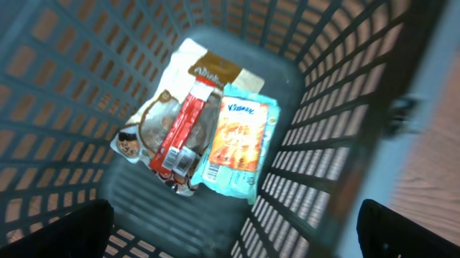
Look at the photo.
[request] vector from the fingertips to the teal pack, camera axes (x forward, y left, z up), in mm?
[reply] (178, -3, -28)
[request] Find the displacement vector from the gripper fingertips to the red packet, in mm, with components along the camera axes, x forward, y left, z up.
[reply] (253, 82, -7)
